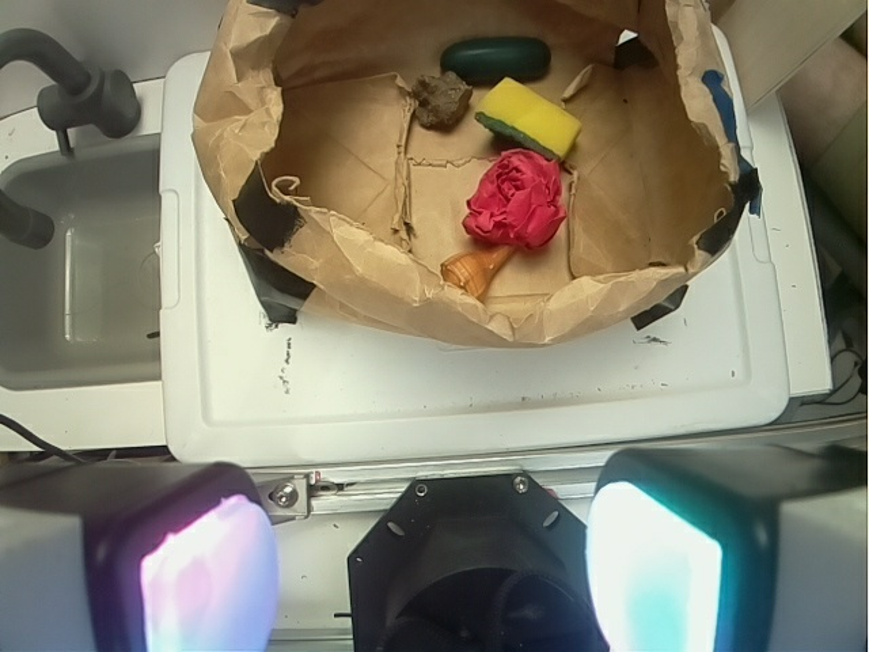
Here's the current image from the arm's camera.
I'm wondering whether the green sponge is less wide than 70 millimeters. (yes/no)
Yes.
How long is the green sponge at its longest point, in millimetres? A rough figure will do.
60
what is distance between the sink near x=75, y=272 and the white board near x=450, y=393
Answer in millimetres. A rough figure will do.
351
